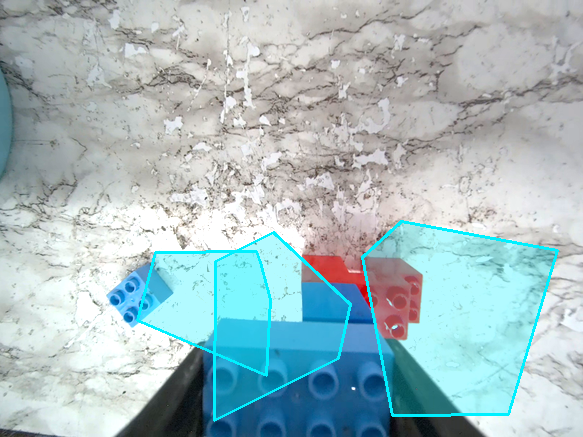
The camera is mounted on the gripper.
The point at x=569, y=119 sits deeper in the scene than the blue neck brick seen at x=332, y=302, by 66 mm.
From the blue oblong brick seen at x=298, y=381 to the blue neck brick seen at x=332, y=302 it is 47 mm.
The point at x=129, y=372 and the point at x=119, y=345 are 25 mm apart.
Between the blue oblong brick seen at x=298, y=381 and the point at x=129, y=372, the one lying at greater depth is the point at x=129, y=372.
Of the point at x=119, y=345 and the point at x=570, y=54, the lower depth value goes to the point at x=570, y=54.
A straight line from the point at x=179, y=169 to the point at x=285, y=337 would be 164 mm long.
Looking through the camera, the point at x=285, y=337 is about 76 mm away.
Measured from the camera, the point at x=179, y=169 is 195 mm away.
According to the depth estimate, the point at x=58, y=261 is 210 mm from the camera.
